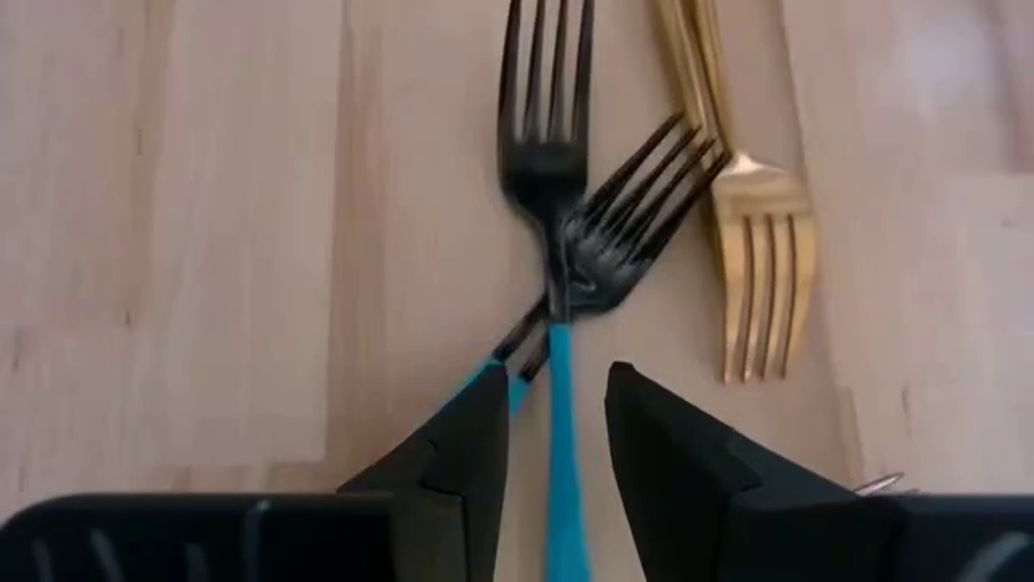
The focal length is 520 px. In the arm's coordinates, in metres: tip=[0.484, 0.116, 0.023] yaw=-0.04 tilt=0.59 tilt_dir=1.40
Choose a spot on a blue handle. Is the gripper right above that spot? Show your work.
Blue handle: at (566, 524)
Spot straight below the gripper: (548, 388)
Error right in the picture ~ 0.005 m
Error up in the picture ~ -0.033 m
Picture right, in the arm's axes = (cos(yaw), sin(yaw)) = (cos(-0.04), sin(-0.04)) = (0.999, -0.040)
Picture up, in the arm's axes = (-sin(yaw), cos(yaw)) = (0.040, 0.999)
Move = error right * picture right + error up * picture up = 0.005 * (0.999, -0.040) + (-0.033) * (0.040, 0.999) = (0.004, -0.033) m
Target = tip + move = (0.484, 0.116) + (0.004, -0.033) = (0.488, 0.083) m
Distance to move = sqrt(0.004**2 + (-0.033)**2) = 0.033 m
Lined up (within 0.02 m)? 0.033 >= 0.02, so no
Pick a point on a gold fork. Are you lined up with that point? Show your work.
Gold fork: at (766, 227)
Spot straight below the gripper: (548, 388)
Error right in the picture ~ 0.055 m
Error up in the picture ~ 0.040 m
Picture right, in the arm's axes = (cos(yaw), sin(yaw)) = (cos(-0.04), sin(-0.04)) = (0.999, -0.040)
Picture up, in the arm's axes = (-sin(yaw), cos(yaw)) = (0.040, 0.999)
Move = error right * picture right + error up * picture up = 0.055 * (0.999, -0.040) + 0.040 * (0.040, 0.999) = (0.057, 0.038) m
Target = tip + move = (0.484, 0.116) + (0.057, 0.038) = (0.541, 0.154) m
Distance to move = sqrt(0.057**2 + 0.038**2) = 0.069 m
Lined up (within 0.02 m)? 0.069 >= 0.02, so no
